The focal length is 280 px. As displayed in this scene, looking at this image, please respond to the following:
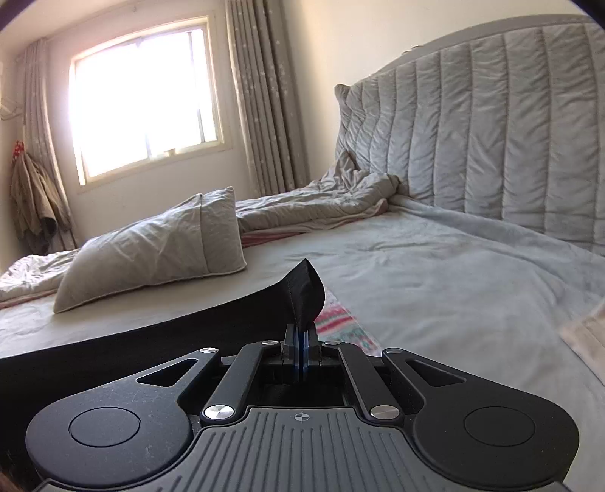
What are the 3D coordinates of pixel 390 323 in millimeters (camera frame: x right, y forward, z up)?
(132, 420, -94)

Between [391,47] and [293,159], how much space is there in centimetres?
133.7

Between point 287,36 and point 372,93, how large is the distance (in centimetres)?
154.7

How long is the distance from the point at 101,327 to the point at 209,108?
7.061 ft

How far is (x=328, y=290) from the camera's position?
0.54 m

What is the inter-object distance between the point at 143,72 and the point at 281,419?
2735mm

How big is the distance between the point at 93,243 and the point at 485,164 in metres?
1.17

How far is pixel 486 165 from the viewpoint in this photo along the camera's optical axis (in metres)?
0.61

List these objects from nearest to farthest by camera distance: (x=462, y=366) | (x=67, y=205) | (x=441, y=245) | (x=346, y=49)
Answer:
(x=462, y=366) < (x=441, y=245) < (x=346, y=49) < (x=67, y=205)

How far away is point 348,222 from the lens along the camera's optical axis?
36.95 inches

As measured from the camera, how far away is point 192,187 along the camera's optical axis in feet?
6.88

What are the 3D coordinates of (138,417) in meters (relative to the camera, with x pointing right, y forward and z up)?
(-0.038, 0.049, -0.035)

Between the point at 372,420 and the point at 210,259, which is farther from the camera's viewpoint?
the point at 210,259

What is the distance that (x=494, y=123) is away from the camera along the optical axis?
553 mm

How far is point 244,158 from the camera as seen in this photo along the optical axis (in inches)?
86.14

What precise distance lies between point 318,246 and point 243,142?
1.76 m

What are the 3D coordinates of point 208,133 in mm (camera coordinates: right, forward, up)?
(-814, 2116, 1091)

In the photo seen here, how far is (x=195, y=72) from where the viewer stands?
1.91 m

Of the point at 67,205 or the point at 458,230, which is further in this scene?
the point at 67,205

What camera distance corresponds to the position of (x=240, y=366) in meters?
0.08

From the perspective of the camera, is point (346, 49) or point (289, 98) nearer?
point (346, 49)

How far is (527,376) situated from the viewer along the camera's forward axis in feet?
0.82

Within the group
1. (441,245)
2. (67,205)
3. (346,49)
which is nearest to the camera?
(441,245)
